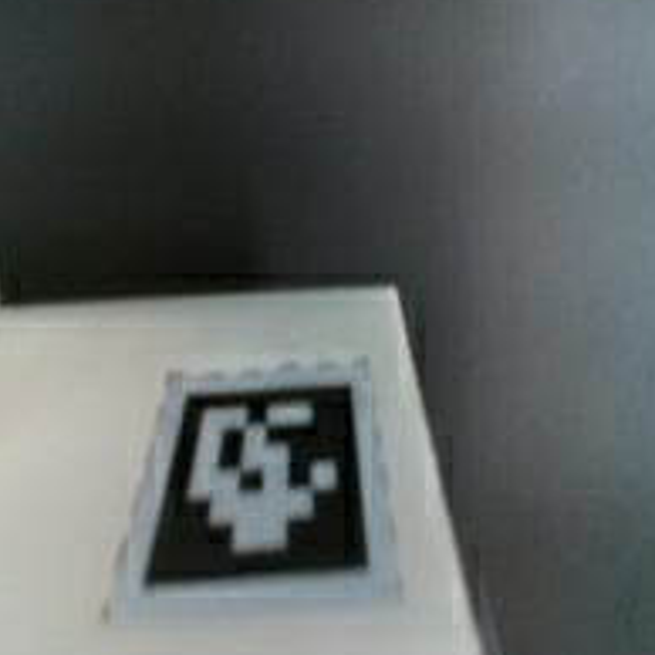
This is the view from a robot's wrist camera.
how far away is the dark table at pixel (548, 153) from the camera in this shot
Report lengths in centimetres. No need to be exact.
Around 11 centimetres
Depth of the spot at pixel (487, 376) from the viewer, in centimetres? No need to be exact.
Around 12 centimetres
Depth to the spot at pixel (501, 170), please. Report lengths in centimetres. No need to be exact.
Around 11 centimetres
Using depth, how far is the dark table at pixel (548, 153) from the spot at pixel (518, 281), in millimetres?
Around 16 millimetres
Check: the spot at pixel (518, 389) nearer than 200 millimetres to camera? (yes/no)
Yes
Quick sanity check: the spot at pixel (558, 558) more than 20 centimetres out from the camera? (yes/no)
No
